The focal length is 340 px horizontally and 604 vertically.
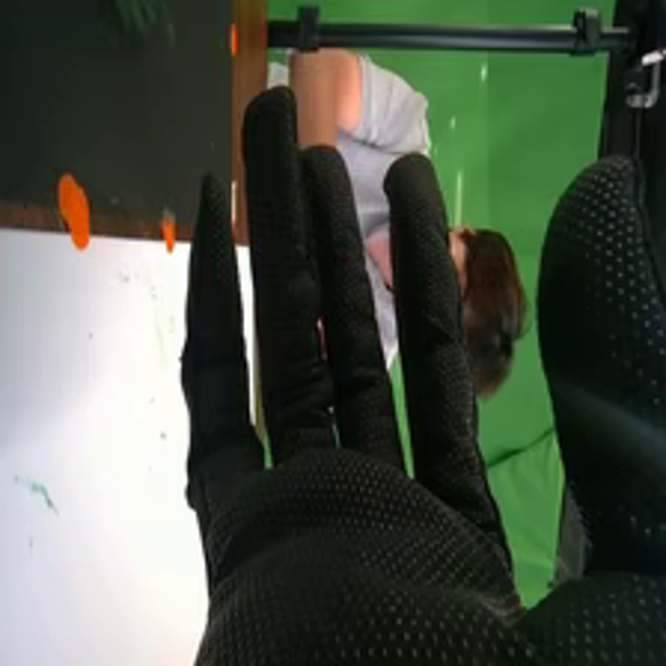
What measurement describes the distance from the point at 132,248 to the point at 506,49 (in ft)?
1.31

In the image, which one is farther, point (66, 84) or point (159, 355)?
point (159, 355)

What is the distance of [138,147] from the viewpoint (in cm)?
20.5

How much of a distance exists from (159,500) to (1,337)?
0.12 m

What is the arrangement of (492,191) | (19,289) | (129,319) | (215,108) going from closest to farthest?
(19,289), (129,319), (215,108), (492,191)

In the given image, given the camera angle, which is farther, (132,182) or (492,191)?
(492,191)

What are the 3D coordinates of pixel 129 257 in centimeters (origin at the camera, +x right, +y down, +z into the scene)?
(-12.3, -2.4, 19.8)

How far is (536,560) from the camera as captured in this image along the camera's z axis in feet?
4.49

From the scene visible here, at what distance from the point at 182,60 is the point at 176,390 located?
0.14m

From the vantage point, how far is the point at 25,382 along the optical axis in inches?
5.57

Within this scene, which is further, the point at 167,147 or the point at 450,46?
the point at 450,46

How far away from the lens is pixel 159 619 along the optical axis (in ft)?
0.80

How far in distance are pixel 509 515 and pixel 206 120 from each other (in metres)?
1.45

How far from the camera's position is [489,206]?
121.0 centimetres

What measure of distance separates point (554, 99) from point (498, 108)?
0.625 ft

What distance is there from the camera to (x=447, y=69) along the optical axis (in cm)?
113.1

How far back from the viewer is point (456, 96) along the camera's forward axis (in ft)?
3.76

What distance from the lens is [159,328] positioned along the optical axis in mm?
229

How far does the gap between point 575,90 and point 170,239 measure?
1355 mm

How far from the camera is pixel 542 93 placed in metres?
1.13

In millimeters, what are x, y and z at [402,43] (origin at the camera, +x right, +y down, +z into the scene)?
(81, -196, 405)

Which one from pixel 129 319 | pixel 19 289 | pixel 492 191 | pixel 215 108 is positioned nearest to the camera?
pixel 19 289

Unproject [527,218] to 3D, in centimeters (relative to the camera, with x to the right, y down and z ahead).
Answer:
(69.3, -22.8, 120.9)
